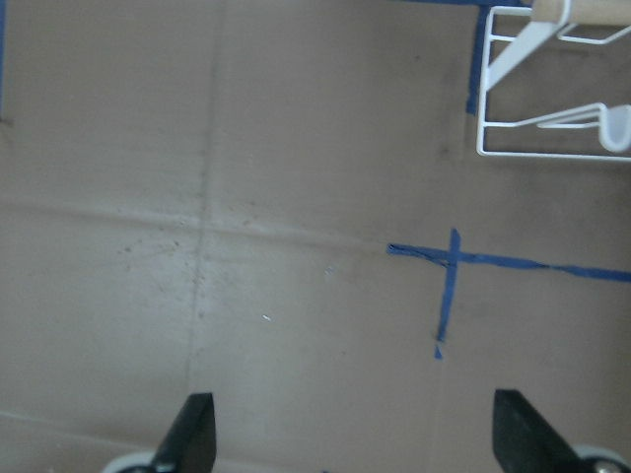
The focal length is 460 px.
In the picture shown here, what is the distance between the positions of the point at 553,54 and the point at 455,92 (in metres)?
0.093

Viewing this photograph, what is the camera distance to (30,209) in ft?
1.599

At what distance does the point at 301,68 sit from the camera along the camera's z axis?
1.465 feet

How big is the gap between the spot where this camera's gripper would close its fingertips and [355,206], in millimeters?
304

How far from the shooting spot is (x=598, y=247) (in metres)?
0.428

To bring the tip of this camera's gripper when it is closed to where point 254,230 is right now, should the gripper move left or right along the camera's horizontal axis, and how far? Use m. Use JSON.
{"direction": "left", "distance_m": 0.075}

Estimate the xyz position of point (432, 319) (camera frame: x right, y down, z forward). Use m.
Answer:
(0.112, 0.082, 0.449)

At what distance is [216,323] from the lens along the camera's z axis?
0.473 meters

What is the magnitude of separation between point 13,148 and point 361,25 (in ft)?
1.257

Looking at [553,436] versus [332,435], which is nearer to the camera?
[553,436]

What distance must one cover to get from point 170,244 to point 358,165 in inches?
8.22

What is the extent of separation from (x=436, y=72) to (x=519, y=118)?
89 millimetres

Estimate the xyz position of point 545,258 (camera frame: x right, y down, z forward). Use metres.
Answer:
(0.216, 0.021, 0.434)

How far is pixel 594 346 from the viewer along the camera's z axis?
0.434 metres

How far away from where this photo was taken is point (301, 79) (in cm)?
44.7

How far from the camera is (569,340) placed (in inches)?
17.19

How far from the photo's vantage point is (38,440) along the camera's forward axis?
0.505m

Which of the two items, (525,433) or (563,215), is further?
(563,215)

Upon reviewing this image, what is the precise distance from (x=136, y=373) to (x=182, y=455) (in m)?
0.418

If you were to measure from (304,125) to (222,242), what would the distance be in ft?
0.471

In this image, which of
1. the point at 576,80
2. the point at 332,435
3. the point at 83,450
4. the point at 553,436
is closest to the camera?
the point at 553,436

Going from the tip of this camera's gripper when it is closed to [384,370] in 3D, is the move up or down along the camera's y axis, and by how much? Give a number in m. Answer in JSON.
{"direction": "down", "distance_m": 0.076}

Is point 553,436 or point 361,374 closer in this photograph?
point 553,436

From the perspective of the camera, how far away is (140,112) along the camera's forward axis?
0.467m

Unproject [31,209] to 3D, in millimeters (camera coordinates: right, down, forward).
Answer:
(-305, -29, 487)

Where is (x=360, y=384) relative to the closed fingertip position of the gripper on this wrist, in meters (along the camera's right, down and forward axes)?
(0.031, 0.092, 0.301)

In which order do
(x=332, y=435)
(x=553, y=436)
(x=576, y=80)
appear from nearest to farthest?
1. (x=553, y=436)
2. (x=576, y=80)
3. (x=332, y=435)
